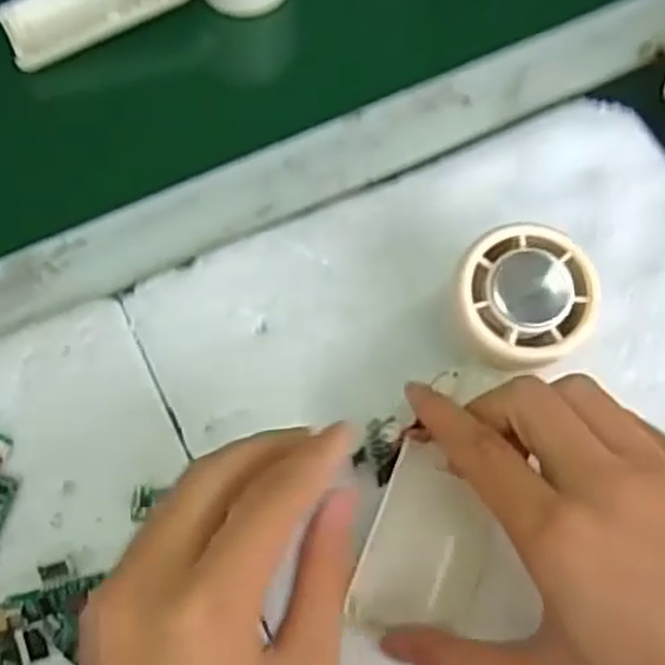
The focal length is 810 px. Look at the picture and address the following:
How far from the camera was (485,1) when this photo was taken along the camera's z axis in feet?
2.734

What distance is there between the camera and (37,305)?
0.381 metres

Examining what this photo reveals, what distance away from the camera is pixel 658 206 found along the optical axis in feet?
1.308

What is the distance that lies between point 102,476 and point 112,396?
0.036m

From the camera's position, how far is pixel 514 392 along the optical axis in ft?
0.945

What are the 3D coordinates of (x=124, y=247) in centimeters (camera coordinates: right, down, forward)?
(-10.1, -4.1, 39.0)

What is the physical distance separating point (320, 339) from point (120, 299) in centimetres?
9.5

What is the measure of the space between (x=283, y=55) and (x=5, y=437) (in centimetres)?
30.2

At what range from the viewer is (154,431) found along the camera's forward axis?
0.344 meters

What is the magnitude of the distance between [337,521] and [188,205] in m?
0.195

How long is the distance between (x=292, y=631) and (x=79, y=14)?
13.76 inches

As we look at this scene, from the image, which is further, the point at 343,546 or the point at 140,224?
the point at 140,224

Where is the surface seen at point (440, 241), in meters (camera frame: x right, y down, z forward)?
(0.050, -0.042, 0.383)

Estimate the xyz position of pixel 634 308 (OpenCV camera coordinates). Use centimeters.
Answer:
(13.8, -1.1, 37.8)

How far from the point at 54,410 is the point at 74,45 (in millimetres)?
212

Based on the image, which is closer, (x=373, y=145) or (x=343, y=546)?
(x=343, y=546)

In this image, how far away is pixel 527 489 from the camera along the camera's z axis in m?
0.263

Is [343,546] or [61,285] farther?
[61,285]

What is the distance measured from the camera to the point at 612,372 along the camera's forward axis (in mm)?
361

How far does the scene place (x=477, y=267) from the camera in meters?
0.316

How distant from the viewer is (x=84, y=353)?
0.358 m
